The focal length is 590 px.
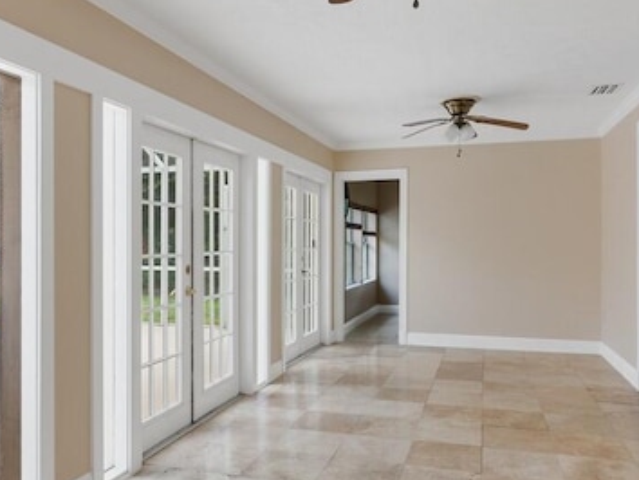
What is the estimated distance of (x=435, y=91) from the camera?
5.07m

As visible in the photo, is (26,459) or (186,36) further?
(186,36)

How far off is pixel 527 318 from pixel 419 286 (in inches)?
51.8

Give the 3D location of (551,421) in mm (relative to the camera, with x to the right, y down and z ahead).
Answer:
(1660, 1307, 4272)

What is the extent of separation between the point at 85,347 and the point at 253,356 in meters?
2.24

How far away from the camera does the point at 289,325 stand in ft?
20.6

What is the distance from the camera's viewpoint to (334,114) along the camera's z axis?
5.91 m

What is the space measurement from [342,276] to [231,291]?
306 cm

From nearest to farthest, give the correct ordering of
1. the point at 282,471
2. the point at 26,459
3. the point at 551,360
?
the point at 26,459 < the point at 282,471 < the point at 551,360

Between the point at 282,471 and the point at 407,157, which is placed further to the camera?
the point at 407,157

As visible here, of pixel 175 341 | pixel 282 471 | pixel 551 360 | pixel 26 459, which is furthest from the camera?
pixel 551 360

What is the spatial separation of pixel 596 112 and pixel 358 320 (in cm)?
478

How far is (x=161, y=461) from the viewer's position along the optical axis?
344 centimetres

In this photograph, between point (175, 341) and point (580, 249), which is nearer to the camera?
point (175, 341)

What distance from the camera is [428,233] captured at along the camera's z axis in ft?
24.3

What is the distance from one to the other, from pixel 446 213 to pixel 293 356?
2.63 m

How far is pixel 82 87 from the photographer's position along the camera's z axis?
2812 mm

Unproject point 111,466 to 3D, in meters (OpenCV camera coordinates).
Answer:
(-1.17, 1.27, 3.22)

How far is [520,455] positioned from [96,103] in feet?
10.3

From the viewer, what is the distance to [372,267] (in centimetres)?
1094

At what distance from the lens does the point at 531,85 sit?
195 inches

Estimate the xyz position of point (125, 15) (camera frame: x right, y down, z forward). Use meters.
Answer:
(-1.04, -1.20, 3.13)

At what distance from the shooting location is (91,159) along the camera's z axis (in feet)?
9.48
